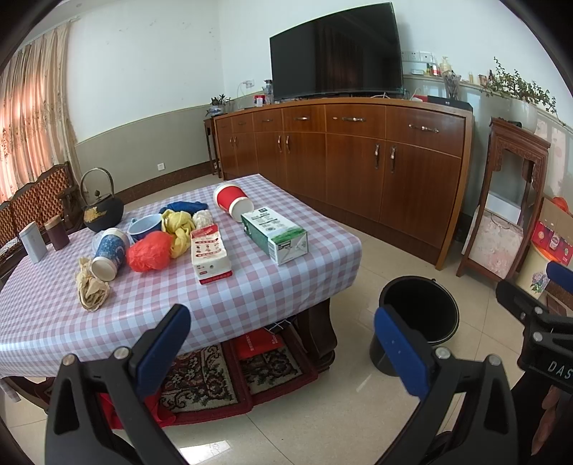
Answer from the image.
Query: How far does the camera sit from the red paper cup at 234,202? No need to be exact.
Result: 42 cm from the camera.
Query: How far is the red bag at 149,250 from where the picture was taken? No need to be exact.
Result: Somewhere near 30 cm.
Query: How far is the yellow bag at 178,227 from me, looking through this camera? No need to be exact.
Result: Approximately 39 cm.
Query: Let me check the distance from the red-white carton at 210,254 to the black teapot at 102,213. No need to be exact.
Result: Close to 45 cm.
Query: Would the red-white carton at 210,254 be more than 10 cm from the camera in this shot?
Result: Yes
Query: does the green-white carton at 274,233 sit further than 10 cm away from the lens
Result: Yes
Query: Which of the blue paper cup at 109,254 or the black teapot at 102,213 is the shorter distance from the camera?
Result: It's the blue paper cup.
Query: Which lies at a shorter distance from the camera: the checked table at 251,286 or the surface at 173,416?
Result: The checked table at 251,286 sits closer.
